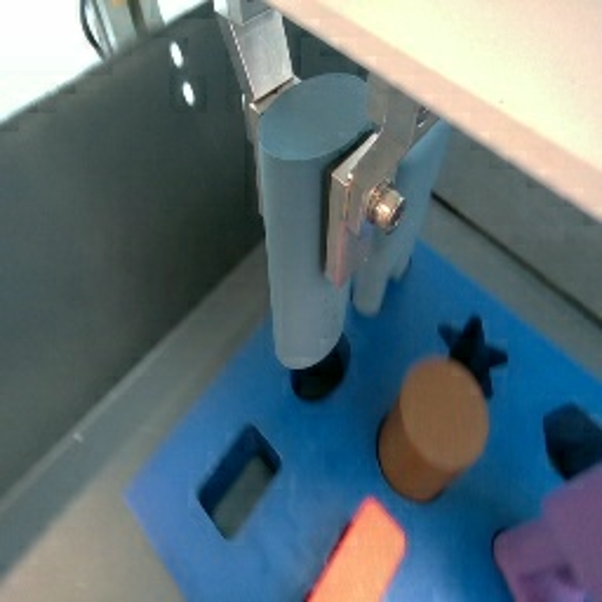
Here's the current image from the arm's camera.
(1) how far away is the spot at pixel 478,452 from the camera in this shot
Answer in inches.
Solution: Approx. 6.3 inches.
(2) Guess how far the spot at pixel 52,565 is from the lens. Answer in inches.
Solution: Approx. 9.0 inches.
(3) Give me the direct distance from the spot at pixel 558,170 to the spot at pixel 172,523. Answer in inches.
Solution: Approx. 7.9 inches.
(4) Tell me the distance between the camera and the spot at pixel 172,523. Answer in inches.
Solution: Approx. 7.6 inches.
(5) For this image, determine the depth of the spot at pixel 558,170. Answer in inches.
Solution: Approx. 2.4 inches.
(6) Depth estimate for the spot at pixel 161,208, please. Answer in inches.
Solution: Approx. 10.2 inches.
